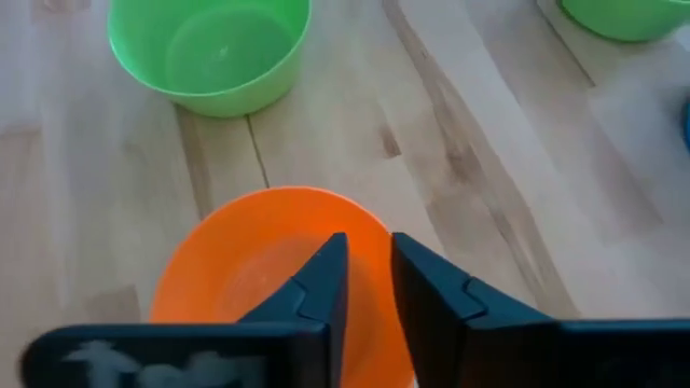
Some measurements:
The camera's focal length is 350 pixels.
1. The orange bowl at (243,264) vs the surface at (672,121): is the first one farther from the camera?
No
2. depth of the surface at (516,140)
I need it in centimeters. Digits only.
22.4
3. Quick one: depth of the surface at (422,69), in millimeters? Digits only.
242
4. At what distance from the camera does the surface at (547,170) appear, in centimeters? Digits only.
21.8
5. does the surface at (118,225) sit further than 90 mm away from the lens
Yes
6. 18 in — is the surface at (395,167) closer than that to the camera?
Yes
